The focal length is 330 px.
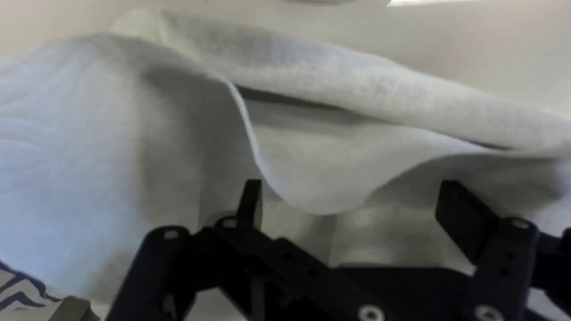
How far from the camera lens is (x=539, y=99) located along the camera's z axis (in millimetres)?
186

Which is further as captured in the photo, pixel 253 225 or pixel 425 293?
pixel 253 225

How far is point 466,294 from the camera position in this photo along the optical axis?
0.251 feet

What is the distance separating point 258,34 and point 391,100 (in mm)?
50

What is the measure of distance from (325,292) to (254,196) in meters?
0.068

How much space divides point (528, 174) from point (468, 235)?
33 millimetres

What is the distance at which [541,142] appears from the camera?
0.385ft

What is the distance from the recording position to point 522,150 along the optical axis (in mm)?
120

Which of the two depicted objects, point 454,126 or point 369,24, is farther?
point 369,24

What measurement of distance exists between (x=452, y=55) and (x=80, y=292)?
217 millimetres

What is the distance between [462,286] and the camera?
0.088 metres

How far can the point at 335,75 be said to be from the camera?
0.360 ft

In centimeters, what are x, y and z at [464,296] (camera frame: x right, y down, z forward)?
(4.1, 3.1, 7.6)

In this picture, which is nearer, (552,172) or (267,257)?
(267,257)

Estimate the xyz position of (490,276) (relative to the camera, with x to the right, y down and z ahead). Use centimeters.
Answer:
(5.2, 3.0, 8.5)

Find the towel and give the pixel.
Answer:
(321, 174)

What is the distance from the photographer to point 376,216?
163mm

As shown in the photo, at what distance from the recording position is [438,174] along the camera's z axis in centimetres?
14.7
